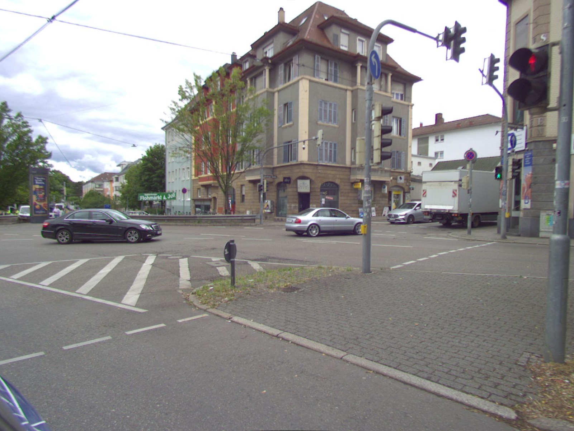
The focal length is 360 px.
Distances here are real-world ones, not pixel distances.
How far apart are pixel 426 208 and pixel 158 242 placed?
15.7 meters

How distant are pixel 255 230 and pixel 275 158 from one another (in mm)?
10227

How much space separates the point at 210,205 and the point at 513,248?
37334 millimetres

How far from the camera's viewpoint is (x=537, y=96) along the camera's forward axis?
3.26 metres

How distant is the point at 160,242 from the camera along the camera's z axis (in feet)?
53.4

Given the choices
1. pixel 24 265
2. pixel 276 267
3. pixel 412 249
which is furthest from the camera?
pixel 412 249

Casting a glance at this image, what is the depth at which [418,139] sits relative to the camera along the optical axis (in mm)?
63143

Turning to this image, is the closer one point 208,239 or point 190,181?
point 208,239

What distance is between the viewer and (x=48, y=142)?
35.8m

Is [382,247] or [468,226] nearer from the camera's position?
[382,247]

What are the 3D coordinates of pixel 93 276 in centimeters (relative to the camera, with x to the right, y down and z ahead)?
(-465, 141, 868)

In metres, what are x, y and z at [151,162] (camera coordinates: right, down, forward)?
(-24.93, -9.42, 66.32)

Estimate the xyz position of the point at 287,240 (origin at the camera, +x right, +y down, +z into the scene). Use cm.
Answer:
(3, 111, 1615)

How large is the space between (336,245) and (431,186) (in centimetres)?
1085

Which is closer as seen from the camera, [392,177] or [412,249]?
[412,249]

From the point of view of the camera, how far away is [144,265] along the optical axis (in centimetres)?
1002

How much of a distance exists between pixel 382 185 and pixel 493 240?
19.0 m

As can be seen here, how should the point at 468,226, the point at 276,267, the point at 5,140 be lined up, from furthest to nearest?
the point at 5,140 → the point at 468,226 → the point at 276,267

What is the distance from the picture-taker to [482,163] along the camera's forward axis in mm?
46693

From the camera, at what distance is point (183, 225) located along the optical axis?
1040 inches

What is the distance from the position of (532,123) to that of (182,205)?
4771 centimetres

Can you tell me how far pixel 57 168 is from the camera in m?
36.3

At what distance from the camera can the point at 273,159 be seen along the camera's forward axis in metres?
32.1
